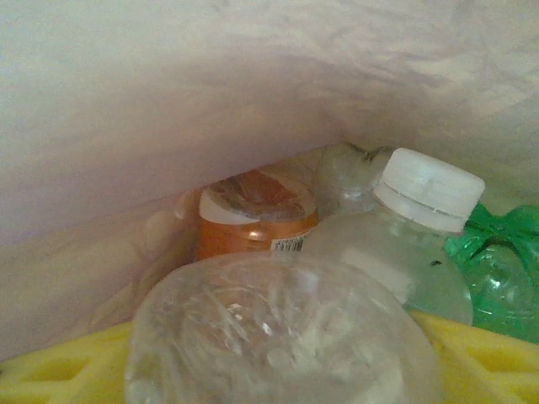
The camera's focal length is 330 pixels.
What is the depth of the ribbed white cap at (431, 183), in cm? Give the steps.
Physical size ≈ 1.9 cm
Opposite edges: (414, 221), (441, 161)
Size in pixels = √((441 - 414)² + (221 - 161)²) = 66 px
Distance = focal length · physical size / size in pixels = 330 · 1.9 / 66 = 9.5 cm
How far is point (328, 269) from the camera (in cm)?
8.0
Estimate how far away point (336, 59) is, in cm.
7.6
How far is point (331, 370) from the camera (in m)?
0.064
